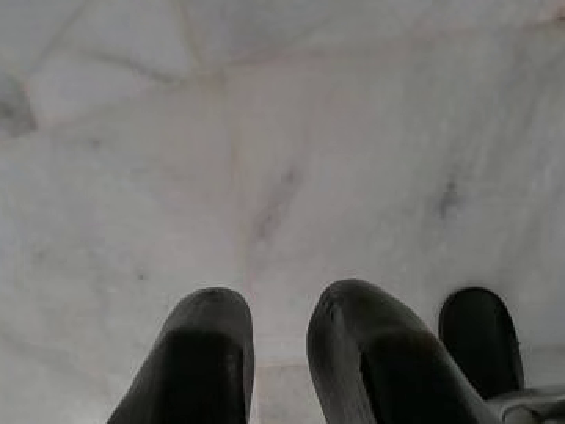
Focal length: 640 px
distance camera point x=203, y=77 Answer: 0.711 m
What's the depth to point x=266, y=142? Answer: 0.696 m
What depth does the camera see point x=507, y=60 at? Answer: 0.676 m
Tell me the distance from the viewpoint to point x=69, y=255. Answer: 0.717 m
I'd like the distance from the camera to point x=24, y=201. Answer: 0.729 m
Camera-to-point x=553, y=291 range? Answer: 0.648 m
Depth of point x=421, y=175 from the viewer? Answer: 0.673 m
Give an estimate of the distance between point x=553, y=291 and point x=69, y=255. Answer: 0.516 m
